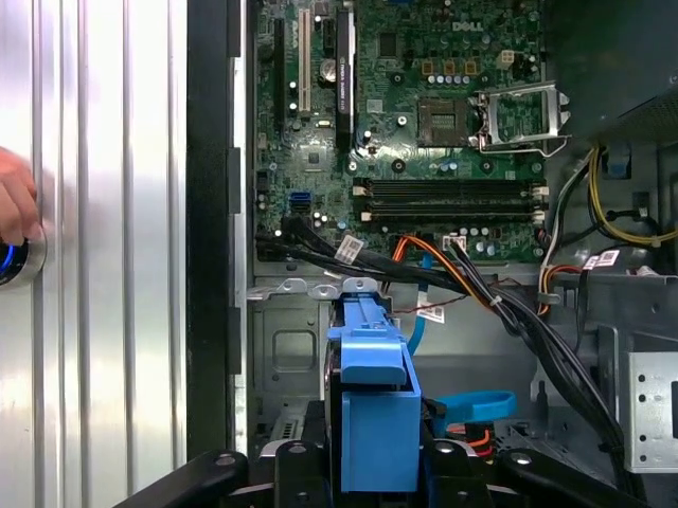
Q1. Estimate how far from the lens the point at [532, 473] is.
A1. 102 mm

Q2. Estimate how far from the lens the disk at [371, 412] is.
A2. 108 mm

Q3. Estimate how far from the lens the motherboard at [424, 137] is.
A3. 355 mm

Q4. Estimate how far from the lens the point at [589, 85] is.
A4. 306 mm

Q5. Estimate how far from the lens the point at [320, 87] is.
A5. 353 mm

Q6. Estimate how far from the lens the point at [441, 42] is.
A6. 359 mm

